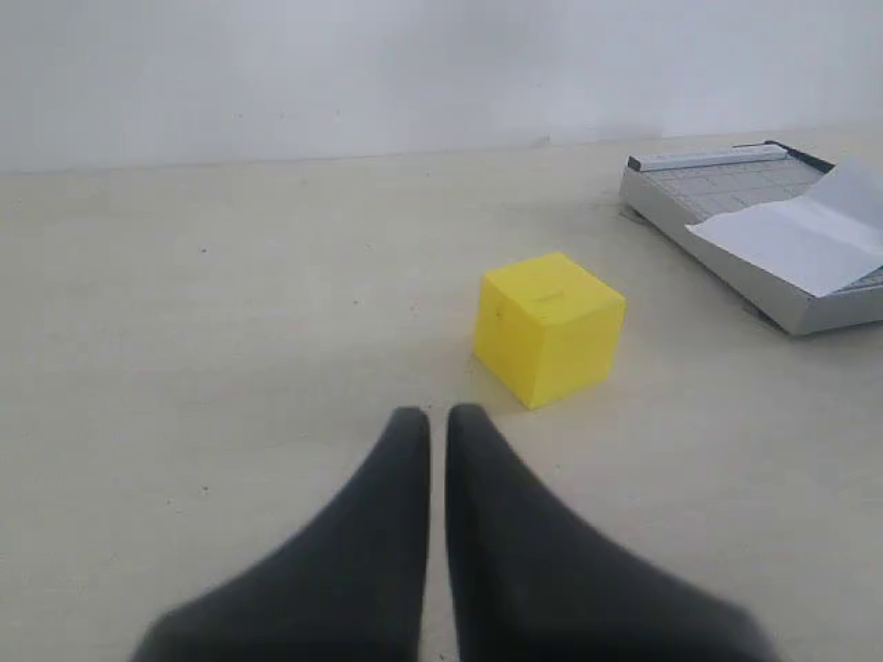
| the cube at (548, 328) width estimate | 86 mm |
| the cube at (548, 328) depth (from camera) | 356 mm |
